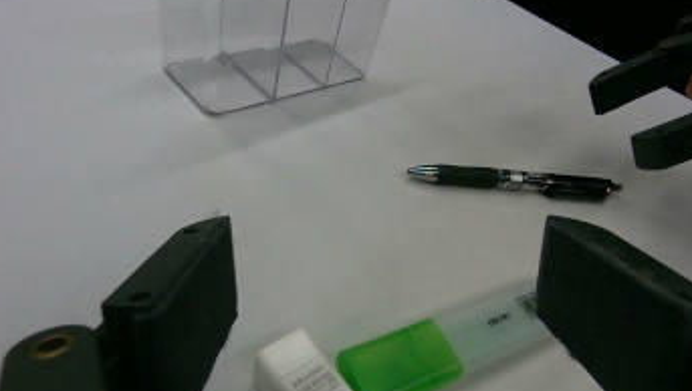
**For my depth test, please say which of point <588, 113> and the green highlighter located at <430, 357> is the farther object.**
point <588, 113>

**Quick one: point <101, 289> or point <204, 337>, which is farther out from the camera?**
point <101, 289>

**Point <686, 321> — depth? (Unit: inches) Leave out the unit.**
2.5

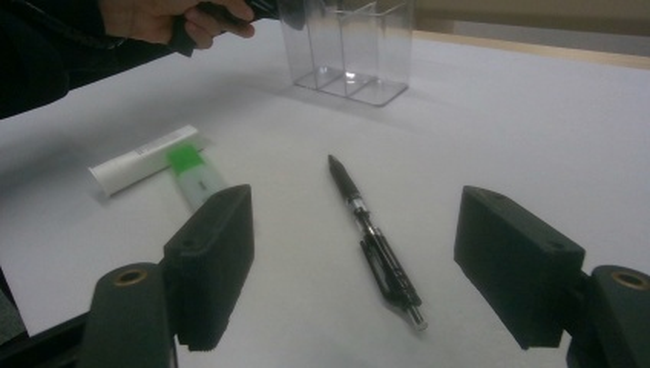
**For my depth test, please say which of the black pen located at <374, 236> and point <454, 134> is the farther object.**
point <454, 134>

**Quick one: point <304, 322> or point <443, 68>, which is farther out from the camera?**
point <443, 68>

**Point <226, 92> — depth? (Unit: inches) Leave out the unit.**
15.7

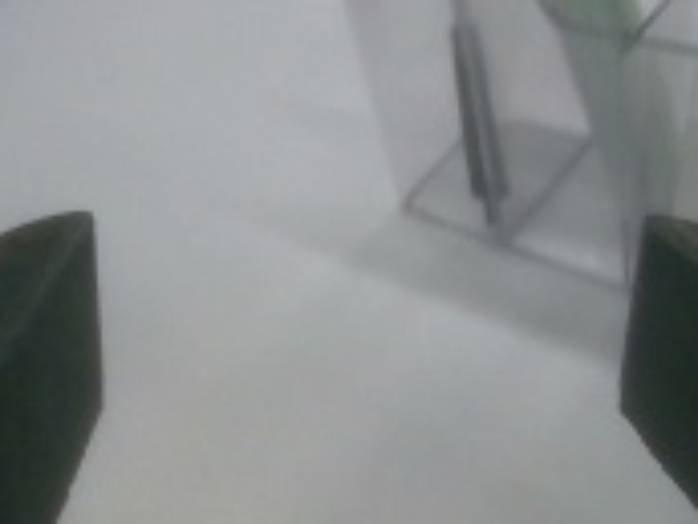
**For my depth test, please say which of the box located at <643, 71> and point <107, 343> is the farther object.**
point <107, 343>

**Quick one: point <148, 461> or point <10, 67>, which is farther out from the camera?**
point <10, 67>

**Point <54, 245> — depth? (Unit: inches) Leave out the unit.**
3.4

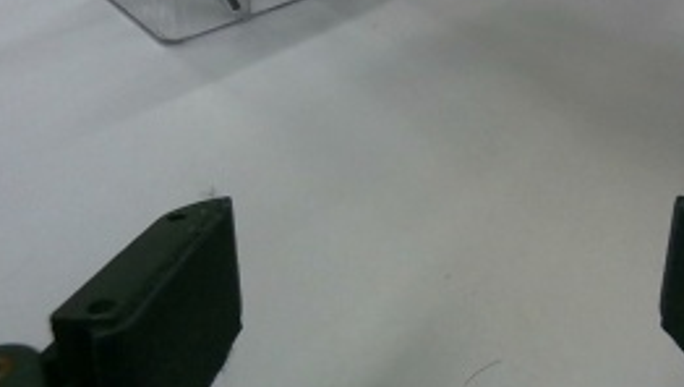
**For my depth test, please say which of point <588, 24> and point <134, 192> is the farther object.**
point <588, 24>

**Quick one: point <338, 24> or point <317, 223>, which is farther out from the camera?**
point <338, 24>

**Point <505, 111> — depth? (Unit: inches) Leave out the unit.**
9.8

